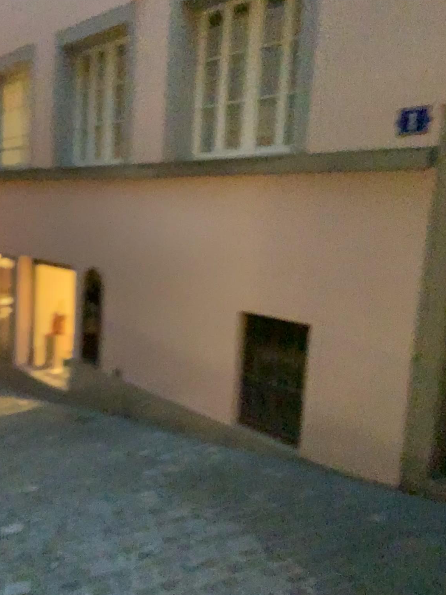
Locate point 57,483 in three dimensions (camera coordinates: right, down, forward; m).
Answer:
(-1.09, 1.23, 4.11)

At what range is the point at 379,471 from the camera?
13.2ft

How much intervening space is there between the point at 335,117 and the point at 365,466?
230 centimetres

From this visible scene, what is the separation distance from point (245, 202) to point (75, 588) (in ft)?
10.1

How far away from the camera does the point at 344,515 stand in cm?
351

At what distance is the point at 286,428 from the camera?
4.67 meters

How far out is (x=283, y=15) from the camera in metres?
4.83

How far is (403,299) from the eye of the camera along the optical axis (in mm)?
3904

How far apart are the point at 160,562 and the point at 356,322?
79.3 inches

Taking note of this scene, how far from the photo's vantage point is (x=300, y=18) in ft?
15.2

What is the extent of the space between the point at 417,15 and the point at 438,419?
2.42 meters

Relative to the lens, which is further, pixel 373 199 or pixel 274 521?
pixel 373 199

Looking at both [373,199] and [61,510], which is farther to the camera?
[373,199]

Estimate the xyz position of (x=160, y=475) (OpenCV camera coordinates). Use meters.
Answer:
(-0.43, 1.22, 4.29)

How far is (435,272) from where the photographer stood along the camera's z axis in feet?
12.3

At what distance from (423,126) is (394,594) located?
258 cm

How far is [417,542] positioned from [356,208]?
206 cm

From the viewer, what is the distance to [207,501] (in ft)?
12.4

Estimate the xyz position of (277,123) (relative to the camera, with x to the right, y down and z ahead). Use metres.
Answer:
(0.42, -1.35, 4.92)

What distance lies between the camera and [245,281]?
16.1ft
